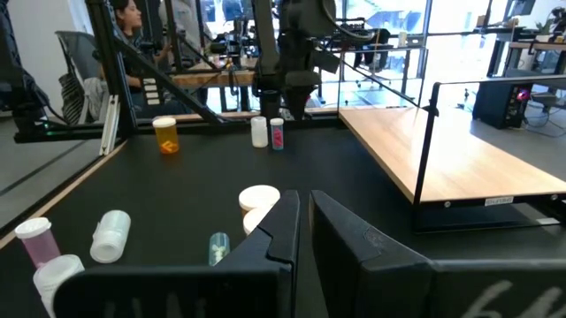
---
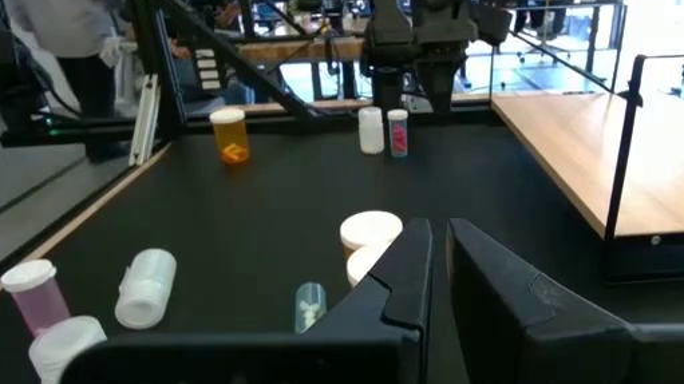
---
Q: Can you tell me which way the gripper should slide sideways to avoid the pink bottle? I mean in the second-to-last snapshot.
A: right
